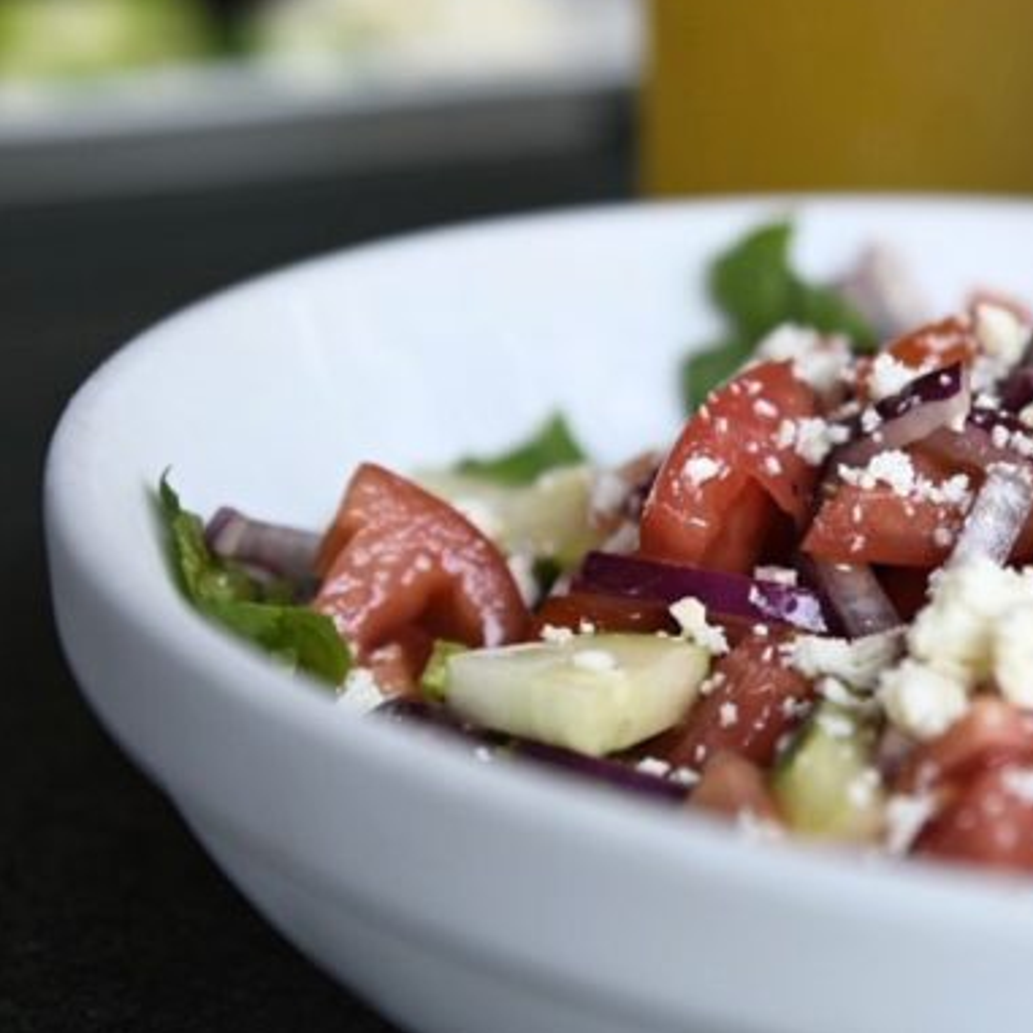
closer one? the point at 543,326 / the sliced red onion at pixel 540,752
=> The sliced red onion at pixel 540,752
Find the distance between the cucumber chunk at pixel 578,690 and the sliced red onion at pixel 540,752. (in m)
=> Roughly 0.008 m
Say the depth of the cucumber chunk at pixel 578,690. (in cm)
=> Roughly 38.2 cm
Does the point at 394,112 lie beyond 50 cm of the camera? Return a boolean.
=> True
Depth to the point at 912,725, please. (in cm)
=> Roughly 36.2 cm
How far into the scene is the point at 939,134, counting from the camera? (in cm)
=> Roughly 63.1 cm
